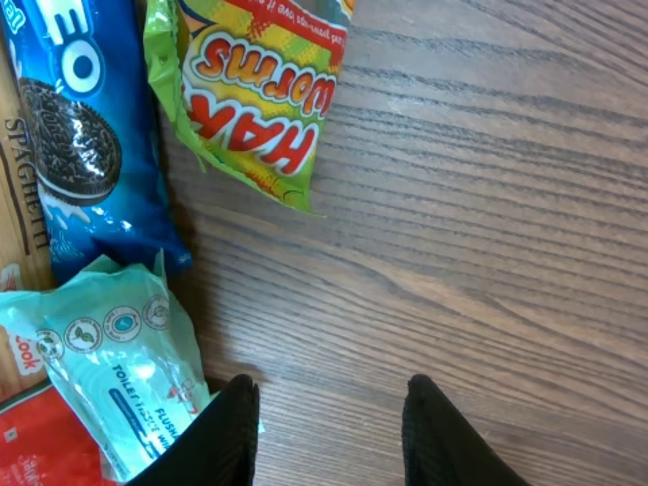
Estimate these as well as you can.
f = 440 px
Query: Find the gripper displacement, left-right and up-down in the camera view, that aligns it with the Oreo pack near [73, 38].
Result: That's 0.087 m left and 0.070 m up.
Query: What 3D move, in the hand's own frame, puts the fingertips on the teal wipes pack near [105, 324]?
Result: It's 0.087 m left, 0.033 m down and 0.070 m forward in the gripper's frame.
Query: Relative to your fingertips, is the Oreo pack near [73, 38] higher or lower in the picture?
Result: The Oreo pack near [73, 38] is higher in the picture.
